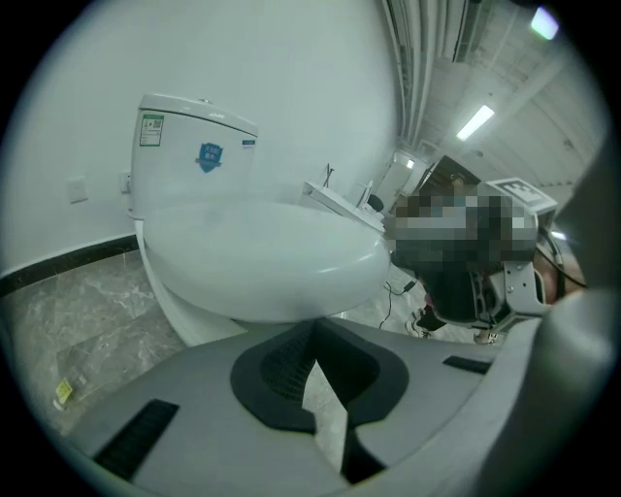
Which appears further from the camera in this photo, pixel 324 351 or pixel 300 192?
pixel 300 192

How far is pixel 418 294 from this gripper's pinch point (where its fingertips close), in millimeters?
2001

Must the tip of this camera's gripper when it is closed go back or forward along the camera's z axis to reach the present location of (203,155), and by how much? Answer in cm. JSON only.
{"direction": "forward", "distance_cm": 16.6}

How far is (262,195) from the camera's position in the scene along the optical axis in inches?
42.49

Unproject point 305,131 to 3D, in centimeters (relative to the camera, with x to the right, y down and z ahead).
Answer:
(-5.2, -90.6, 97.6)

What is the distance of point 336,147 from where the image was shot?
1430mm

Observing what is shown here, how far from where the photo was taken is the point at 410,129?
97.25 inches

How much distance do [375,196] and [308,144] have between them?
70.66 inches

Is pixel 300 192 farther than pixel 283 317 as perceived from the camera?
Yes

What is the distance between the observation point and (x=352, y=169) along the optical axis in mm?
2119

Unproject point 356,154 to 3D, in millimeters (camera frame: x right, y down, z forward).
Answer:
(658, -1362, 1909)

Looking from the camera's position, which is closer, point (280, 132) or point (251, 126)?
point (251, 126)

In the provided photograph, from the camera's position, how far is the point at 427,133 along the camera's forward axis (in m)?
2.44

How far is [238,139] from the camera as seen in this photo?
0.33 m

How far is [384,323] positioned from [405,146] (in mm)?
4859

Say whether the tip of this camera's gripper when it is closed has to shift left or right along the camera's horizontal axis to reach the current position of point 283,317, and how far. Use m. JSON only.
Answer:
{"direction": "left", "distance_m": 0.028}

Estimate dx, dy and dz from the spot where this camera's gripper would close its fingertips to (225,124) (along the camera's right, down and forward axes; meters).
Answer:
(-0.223, -0.360, 0.163)

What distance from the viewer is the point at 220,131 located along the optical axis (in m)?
0.27

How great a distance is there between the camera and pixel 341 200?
3.598 feet

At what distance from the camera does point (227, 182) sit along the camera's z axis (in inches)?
15.02

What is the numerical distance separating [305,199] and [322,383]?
1088 mm

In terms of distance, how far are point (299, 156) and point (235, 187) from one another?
0.92 m

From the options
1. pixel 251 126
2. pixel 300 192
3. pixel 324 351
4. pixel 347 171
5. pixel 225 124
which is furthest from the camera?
pixel 347 171

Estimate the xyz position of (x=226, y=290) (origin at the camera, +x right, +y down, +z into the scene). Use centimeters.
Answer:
(-6.0, 3.1, 9.3)

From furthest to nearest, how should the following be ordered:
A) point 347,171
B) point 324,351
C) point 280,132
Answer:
point 347,171
point 280,132
point 324,351

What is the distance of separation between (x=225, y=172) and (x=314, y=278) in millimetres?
427

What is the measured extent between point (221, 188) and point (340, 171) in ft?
5.93
